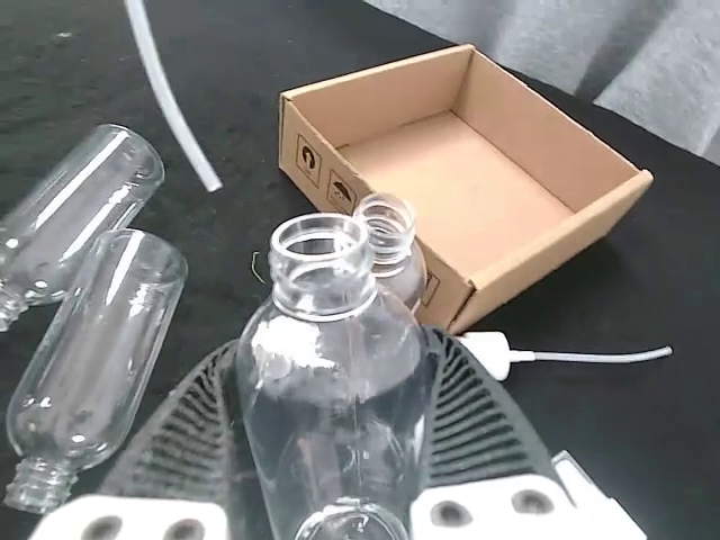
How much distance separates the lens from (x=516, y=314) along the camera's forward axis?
0.911 feet

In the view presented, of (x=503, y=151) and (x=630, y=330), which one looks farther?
(x=503, y=151)

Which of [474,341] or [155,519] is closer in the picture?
[155,519]

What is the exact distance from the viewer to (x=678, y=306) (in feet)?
0.988

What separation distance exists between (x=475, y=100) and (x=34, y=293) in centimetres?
28.9

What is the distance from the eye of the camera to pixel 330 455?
105mm

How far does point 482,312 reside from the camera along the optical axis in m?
0.258

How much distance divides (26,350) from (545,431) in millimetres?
235

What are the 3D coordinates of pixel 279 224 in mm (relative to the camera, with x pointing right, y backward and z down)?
(-42, -288, -22)

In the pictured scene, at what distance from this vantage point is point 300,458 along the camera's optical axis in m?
0.105

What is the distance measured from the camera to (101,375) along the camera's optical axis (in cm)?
19.7

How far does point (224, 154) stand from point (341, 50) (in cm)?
15.0

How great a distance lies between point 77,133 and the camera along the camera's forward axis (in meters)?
0.302

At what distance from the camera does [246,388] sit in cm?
10.6

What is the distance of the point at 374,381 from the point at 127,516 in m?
0.048

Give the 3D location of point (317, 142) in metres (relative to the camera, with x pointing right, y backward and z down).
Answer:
(-0.019, -0.270, -0.064)

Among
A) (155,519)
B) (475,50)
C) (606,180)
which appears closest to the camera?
(155,519)

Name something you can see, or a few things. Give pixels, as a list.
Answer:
- uncapped clear bottle (327, 371)
